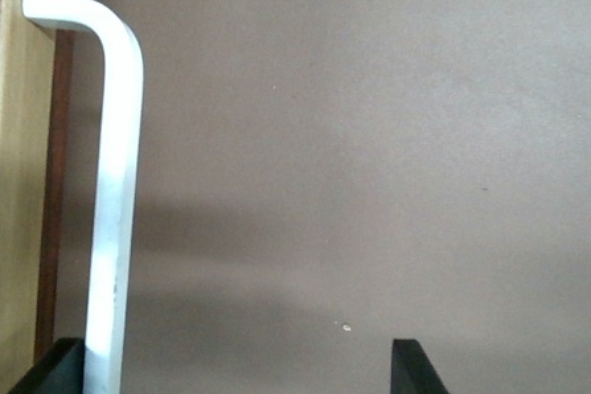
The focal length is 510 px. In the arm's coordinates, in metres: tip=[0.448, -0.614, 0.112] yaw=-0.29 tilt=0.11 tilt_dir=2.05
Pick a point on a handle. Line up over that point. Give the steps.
Handle: at (113, 193)
Spot straight below the gripper: (272, 282)
Offset right in the picture ≈ -0.029 m
Offset up in the picture ≈ 0.057 m
Picture right, in the arm's axes = (cos(yaw), sin(yaw)) = (cos(-0.29), sin(-0.29)) = (0.958, -0.286)
Picture up, in the arm's axes = (-sin(yaw), cos(yaw)) = (0.286, 0.958)
Move = offset right · picture right + offset up · picture up = -0.029 · (0.958, -0.286) + 0.057 · (0.286, 0.958) = (-0.011, 0.063) m
Goal = tip + move = (0.448, -0.614) + (-0.011, 0.063) = (0.437, -0.551) m
Distance to move = √((-0.011)² + 0.063²) = 0.064 m
Lined up already (within 0.02 m)? 0.064 ≥ 0.02, so no
